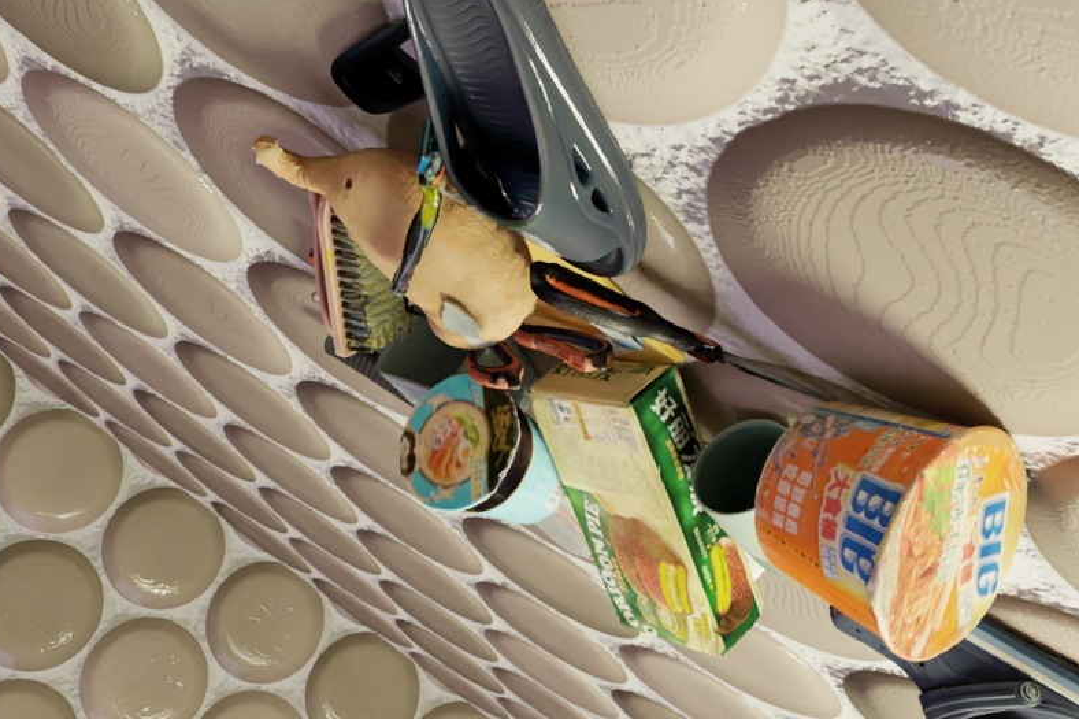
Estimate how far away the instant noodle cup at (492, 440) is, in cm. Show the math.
Edge pixels: (399, 464), (554, 464)
Real size parallel to the image plane: about 12.6 cm
Apparent size = 554 - 399 = 155 px
Focal length: about 1260 px
Depth = focal length * real size / apparent size = 1260 * 12.6 / 155 = 102.4 cm
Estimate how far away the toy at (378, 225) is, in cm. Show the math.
Edge pixels: (268, 135), (487, 346)
Real size parallel to the image plane: about 21.5 cm
Apparent size = sqrt((487 - 268)^2 + (346 - 135)^2) = 304 px
Depth = focal length * real size / apparent size = 1260 * 21.5 / 304 = 89.1 cm
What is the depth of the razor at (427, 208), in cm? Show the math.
Edge pixels: (433, 123), (398, 295)
Real size parallel to the image plane: about 11.3 cm
Apparent size = sqrt((433 - 398)^2 + (295 - 123)^2) = 176 px
Depth = focal length * real size / apparent size = 1260 * 11.3 / 176 = 80.9 cm
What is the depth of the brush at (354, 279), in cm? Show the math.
Edge pixels: (318, 195), (371, 353)
Real size parallel to the image plane: about 13.3 cm
Apparent size = sqrt((371 - 318)^2 + (353 - 195)^2) = 167 px
Depth = focal length * real size / apparent size = 1260 * 13.3 / 167 = 100.3 cm
